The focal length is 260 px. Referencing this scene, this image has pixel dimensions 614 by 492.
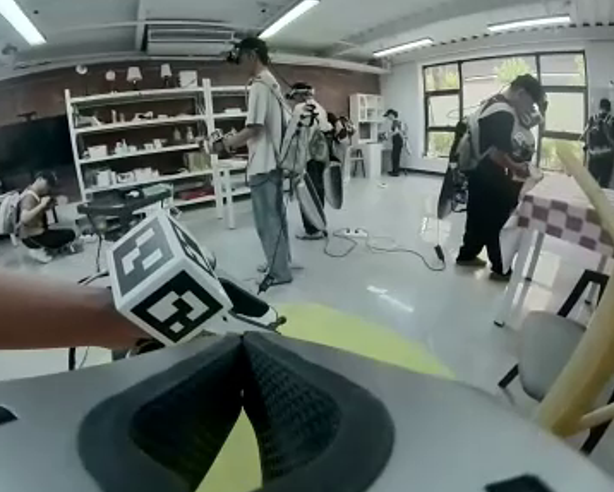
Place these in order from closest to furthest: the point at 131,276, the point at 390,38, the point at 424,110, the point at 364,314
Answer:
the point at 131,276 → the point at 364,314 → the point at 390,38 → the point at 424,110

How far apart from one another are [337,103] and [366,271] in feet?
13.54

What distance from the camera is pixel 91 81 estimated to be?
248.1 cm

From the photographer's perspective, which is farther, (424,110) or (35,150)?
(424,110)

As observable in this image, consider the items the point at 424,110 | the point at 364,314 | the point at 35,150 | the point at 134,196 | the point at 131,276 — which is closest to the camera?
the point at 131,276

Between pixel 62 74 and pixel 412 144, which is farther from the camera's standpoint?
pixel 412 144

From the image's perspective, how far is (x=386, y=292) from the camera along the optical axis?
1870 millimetres

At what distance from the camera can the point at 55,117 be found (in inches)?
84.65

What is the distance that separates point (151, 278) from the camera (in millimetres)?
157

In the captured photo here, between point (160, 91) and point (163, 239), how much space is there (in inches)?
150.66

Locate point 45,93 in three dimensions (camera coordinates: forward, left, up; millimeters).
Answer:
(2135, 3706, 2131)

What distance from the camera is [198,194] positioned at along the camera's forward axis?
365.2 centimetres

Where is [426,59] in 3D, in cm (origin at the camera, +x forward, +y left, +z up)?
(454.1, -268.7, 373.3)

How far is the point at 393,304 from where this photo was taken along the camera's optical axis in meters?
1.75

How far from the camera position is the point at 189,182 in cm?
373.8

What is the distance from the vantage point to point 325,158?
2.32 m

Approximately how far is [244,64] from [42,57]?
150.62 inches

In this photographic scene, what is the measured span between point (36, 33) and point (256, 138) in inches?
107.64

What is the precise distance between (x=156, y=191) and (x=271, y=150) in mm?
1310

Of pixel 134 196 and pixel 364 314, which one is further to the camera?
pixel 134 196

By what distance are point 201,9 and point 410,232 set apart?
3.78m

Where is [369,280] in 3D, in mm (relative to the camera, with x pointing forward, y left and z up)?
(2009, -473, -261)

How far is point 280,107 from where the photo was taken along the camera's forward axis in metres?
1.44
